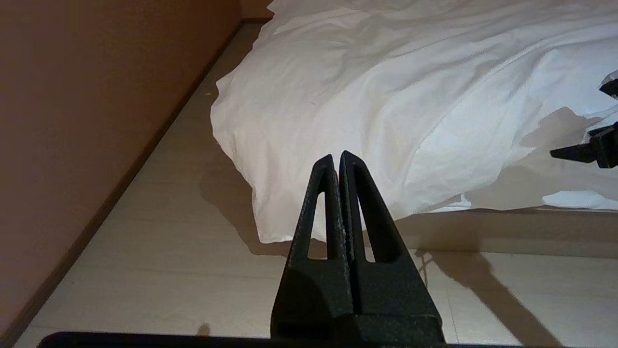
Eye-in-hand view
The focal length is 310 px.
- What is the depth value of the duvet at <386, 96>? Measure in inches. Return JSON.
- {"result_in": 23.7}
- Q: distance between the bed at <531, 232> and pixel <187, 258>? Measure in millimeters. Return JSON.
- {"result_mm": 1066}
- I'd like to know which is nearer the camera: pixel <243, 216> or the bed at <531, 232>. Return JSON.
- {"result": "bed at <531, 232>"}
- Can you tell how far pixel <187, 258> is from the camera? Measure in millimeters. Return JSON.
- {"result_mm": 1038}
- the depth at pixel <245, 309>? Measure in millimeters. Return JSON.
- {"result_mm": 912}
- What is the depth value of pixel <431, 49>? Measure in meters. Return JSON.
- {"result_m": 0.641}
